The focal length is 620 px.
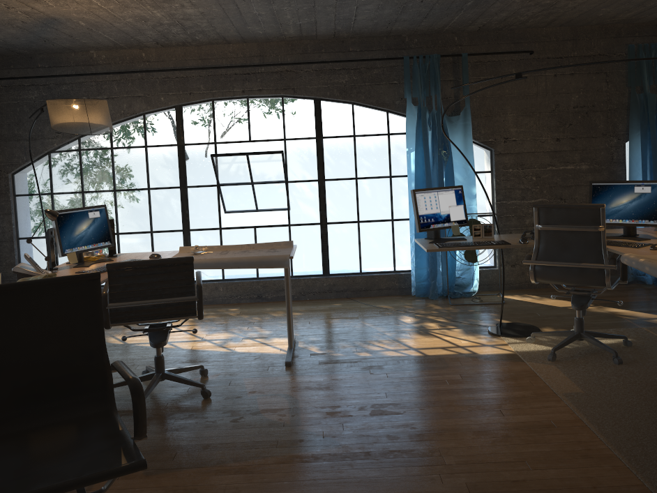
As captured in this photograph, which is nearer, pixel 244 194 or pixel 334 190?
pixel 334 190

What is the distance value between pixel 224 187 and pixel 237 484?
17376 millimetres

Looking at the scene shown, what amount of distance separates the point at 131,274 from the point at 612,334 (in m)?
3.16

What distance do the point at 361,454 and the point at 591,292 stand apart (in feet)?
7.09

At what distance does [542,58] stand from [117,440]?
5194 millimetres

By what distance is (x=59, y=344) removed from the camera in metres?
2.22

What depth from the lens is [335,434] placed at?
10.5 ft

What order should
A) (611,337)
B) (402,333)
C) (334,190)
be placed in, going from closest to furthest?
1. (611,337)
2. (402,333)
3. (334,190)

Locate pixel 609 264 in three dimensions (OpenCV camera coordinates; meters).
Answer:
(1.73, 0.11, 3.83)

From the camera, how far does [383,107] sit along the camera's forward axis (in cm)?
584

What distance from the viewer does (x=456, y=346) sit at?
175 inches

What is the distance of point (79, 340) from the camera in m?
2.25

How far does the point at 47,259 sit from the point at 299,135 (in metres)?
15.9

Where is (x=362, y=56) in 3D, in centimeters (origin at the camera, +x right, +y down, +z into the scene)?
(32, -182, 577)

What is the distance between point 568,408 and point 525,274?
2864 millimetres

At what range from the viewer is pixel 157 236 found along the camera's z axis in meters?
20.3

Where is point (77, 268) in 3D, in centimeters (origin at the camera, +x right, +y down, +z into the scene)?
(-166, 15, 407)

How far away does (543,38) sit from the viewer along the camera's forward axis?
18.9ft

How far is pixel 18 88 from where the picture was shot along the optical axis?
5.79 m

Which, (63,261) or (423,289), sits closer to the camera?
(423,289)

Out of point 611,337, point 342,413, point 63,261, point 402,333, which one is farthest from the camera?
point 63,261

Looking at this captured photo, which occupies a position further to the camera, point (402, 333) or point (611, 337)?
point (402, 333)

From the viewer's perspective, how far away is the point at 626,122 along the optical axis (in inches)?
231
